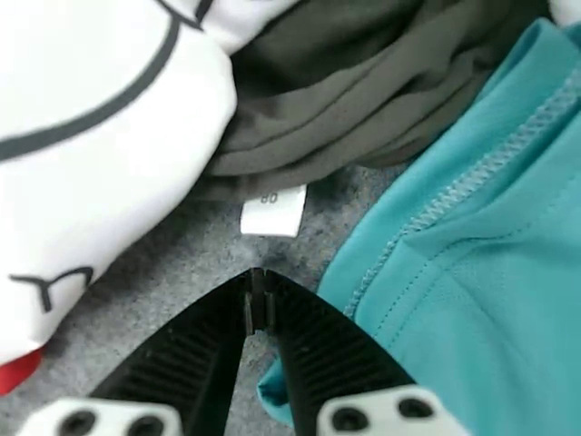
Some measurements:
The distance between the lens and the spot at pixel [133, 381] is 3.3 inches.
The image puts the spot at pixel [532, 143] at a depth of 4.0 inches.
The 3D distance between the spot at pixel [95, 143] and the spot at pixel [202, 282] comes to 2.5 inches.
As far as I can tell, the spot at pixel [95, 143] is 2.9 inches from the camera.
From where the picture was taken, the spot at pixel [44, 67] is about 2.7 inches away.
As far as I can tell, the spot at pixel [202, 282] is 5.0 inches from the camera.
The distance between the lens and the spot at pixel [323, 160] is 3.6 inches.
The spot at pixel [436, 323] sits 5.0 inches from the camera.
